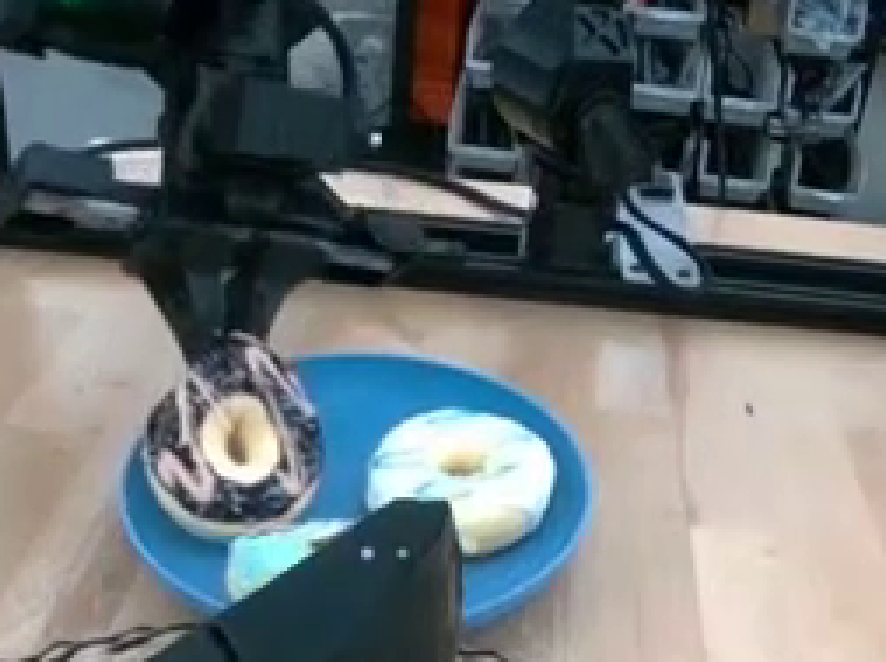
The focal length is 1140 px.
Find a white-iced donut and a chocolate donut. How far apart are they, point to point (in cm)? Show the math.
White-iced donut: pixel (471, 460), depth: about 48.7 cm
Chocolate donut: pixel (236, 446), depth: about 45.4 cm
Offset in the image plane: about 9.1 cm
Depth offset = 48.7 - 45.4 = 3.3 cm
Straight-line distance = sqrt(offset in the image plane^2 + depth offset^2) = sqrt(9.1^2 + 3.3^2) = 9.7 cm
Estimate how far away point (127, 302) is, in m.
0.638
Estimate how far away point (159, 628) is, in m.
0.428
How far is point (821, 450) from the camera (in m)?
0.597
